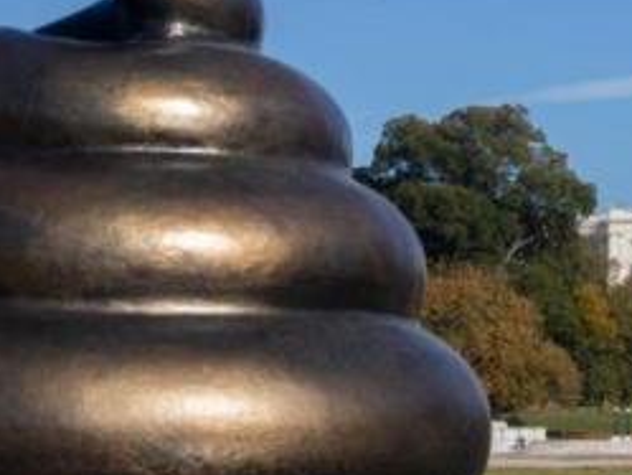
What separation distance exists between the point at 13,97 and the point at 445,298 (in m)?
51.8

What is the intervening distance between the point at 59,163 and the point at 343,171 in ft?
2.98

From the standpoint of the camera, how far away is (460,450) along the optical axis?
7058 millimetres

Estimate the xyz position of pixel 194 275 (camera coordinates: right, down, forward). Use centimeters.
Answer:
(-31, 10, 668)

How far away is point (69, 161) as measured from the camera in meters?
6.92

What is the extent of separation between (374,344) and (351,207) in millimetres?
427

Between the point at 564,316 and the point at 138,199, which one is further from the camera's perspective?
the point at 564,316

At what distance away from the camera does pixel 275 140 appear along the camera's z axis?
7.22 meters

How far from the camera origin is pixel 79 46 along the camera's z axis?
7212 mm

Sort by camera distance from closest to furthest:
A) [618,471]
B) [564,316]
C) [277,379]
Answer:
1. [277,379]
2. [618,471]
3. [564,316]

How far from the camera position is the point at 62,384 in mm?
6386

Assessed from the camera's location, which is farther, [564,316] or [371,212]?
[564,316]

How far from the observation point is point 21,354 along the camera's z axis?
254 inches

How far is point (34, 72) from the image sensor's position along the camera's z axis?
23.4 feet

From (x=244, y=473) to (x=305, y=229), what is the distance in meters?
0.76

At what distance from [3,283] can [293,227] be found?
771mm

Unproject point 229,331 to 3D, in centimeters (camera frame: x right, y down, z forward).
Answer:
(-22, 24, 662)

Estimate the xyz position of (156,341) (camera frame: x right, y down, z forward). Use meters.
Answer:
(-0.40, 0.26, 6.50)

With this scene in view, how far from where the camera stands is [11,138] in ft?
23.3

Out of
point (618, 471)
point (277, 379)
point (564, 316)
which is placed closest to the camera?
point (277, 379)

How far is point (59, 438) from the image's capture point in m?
6.36

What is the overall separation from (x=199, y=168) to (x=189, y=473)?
0.94 m

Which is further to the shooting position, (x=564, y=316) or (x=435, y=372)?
(x=564, y=316)
